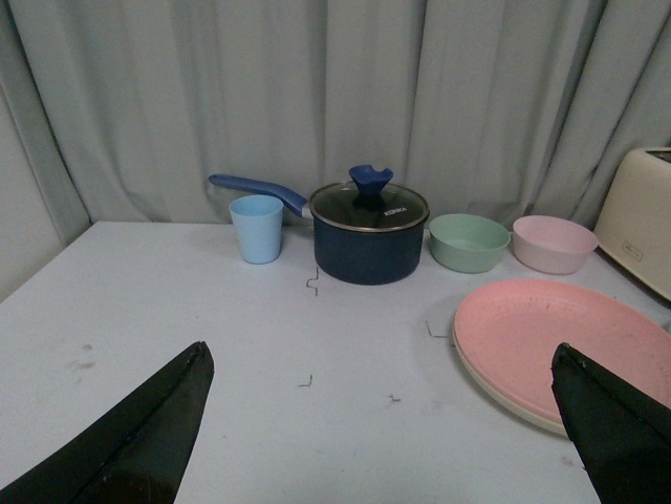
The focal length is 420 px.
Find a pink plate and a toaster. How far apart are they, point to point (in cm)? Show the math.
Pink plate: pixel (511, 322), depth ~ 50.3 cm
Toaster: pixel (632, 230), depth ~ 59.8 cm
Offset in the image plane ~ 24.7 cm
Depth offset = 59.8 - 50.3 = 9.5 cm
Straight-line distance = sqrt(offset in the image plane**2 + depth offset**2) = sqrt(24.7**2 + 9.5**2) = 26.5 cm
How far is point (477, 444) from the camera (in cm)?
36.7
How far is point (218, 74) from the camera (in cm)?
57.8
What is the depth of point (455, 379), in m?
0.432
